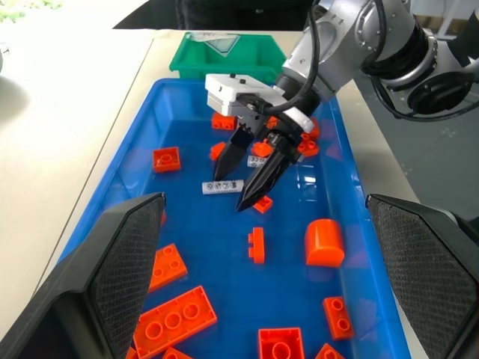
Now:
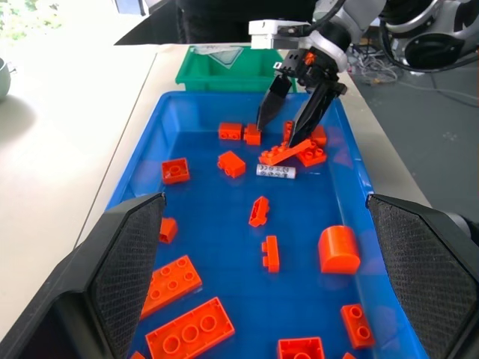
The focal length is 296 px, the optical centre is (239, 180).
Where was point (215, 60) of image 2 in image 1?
[212, 47]
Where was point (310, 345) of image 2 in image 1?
[289, 335]
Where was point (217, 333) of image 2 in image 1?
[199, 320]
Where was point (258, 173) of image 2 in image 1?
[249, 164]
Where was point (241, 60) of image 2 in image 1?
[237, 48]
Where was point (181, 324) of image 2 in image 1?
[164, 311]
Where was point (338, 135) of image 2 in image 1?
[331, 129]
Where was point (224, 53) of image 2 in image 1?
[221, 41]
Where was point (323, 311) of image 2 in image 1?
[305, 302]
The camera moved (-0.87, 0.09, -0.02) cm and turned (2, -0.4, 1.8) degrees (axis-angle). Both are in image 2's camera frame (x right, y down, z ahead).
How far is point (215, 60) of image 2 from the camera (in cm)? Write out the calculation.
Same point in image 1: (212, 47)
Lens distortion: small
Without the rotation = (212, 47) rotated by (-2, 0.4, -1.8) degrees = (211, 60)
Parallax in x = 211 - 215 = -4 px, too small to triangulate
Estimated depth: about 50.4 cm
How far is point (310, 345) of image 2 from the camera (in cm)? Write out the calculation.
Same point in image 1: (289, 335)
Lens distortion: small
Without the rotation = (289, 335) rotated by (-2, 0.4, -1.8) degrees = (297, 347)
Parallax in x = 297 - 310 = -13 px
Pixels from centre = 297 - 239 = 58 px
Depth = (focal length * move right - pixels from centre * move ahead) / parallax = (296 * (-0.87) - 58 * (-0.02)) / (-13) = (-257.52 - (-1.16)) / (-13) = -256.36 / (-13) = 19.7 cm
